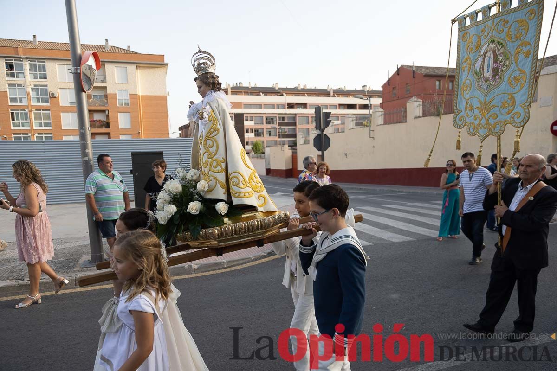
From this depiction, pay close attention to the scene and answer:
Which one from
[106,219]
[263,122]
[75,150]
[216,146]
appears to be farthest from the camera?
[263,122]

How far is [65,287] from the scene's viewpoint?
208 inches

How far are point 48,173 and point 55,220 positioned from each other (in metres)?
5.46

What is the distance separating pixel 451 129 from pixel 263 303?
16.5m

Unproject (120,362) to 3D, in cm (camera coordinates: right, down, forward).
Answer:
(-81, 91, 182)

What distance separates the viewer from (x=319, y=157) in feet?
99.8

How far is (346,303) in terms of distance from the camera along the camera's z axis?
203cm

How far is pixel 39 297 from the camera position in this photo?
15.5 ft

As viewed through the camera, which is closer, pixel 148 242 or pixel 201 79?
pixel 148 242

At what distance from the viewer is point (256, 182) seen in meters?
2.72

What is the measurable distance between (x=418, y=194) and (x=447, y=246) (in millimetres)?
10850

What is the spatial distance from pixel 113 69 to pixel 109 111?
4.91 meters

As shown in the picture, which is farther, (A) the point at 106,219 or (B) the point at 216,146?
(A) the point at 106,219

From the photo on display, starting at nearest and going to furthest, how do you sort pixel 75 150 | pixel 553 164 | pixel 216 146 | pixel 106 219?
pixel 216 146
pixel 106 219
pixel 553 164
pixel 75 150

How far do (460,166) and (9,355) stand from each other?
1840 cm

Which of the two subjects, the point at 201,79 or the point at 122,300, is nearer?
the point at 122,300

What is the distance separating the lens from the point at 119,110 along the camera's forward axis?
4297 cm

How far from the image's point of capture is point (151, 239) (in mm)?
1925

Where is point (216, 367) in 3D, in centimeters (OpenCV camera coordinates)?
(-54, 160, 312)

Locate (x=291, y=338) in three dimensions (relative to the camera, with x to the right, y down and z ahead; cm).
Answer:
(10, 123, 284)

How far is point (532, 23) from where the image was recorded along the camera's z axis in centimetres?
357

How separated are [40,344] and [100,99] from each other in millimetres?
45117

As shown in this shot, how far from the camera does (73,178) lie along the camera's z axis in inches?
632
